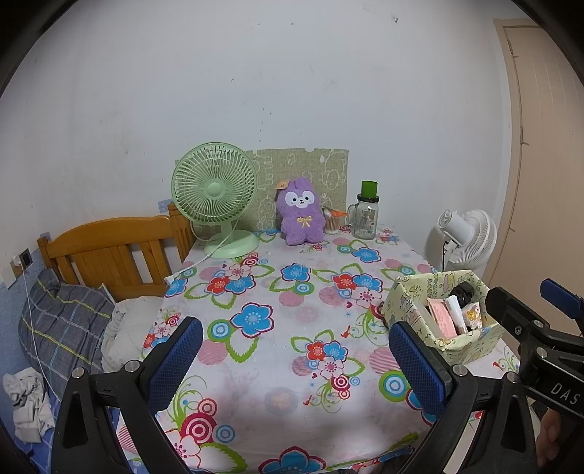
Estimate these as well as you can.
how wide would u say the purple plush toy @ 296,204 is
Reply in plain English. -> Probably around 12.4 centimeters.
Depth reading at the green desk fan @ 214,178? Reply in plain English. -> 48.6 centimeters from the camera.
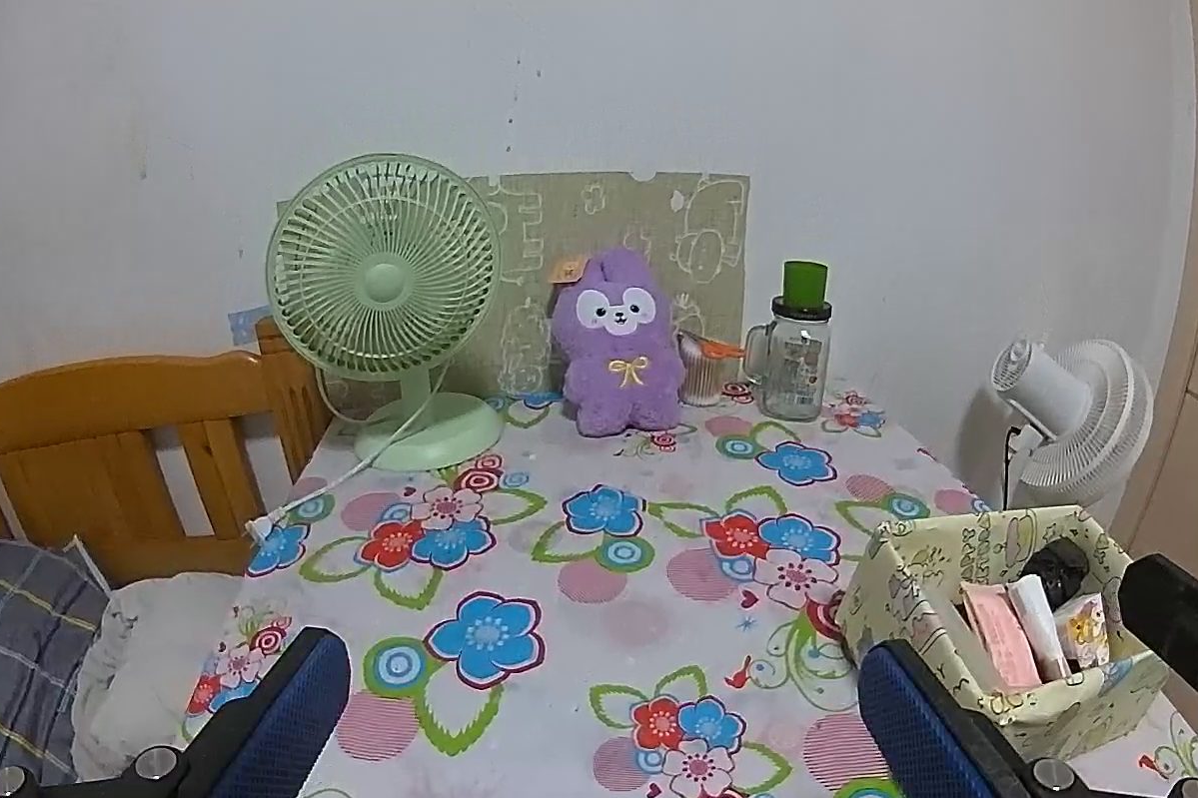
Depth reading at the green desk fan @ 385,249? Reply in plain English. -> 48.9 centimeters from the camera.
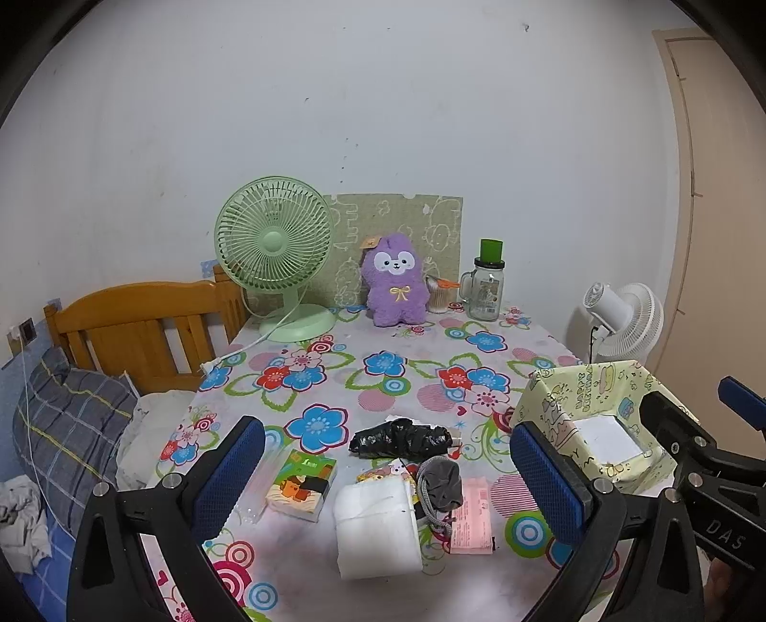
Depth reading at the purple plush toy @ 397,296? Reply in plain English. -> 62.8 centimeters from the camera.
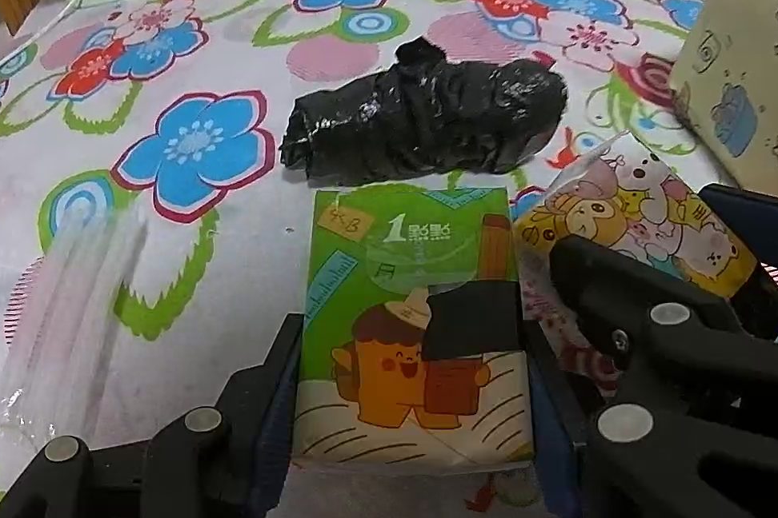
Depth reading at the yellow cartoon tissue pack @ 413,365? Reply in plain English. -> 10.0 centimeters from the camera.
